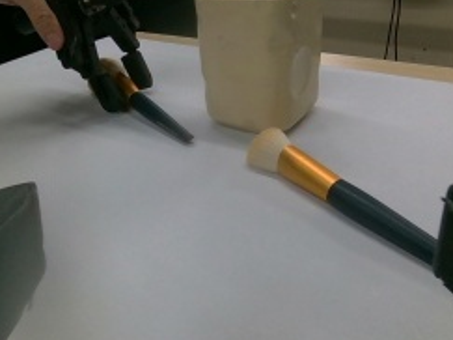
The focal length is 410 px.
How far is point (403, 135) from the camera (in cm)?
31.3
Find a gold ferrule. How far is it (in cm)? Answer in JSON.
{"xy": [301, 169], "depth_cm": 26.3}
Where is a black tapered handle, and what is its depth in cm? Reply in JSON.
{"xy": [351, 200], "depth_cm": 23.4}
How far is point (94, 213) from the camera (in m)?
0.273
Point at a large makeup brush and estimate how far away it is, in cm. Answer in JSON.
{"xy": [276, 155], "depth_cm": 27.8}
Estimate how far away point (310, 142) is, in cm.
31.9
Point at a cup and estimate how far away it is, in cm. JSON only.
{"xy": [258, 12], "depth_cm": 27.7}
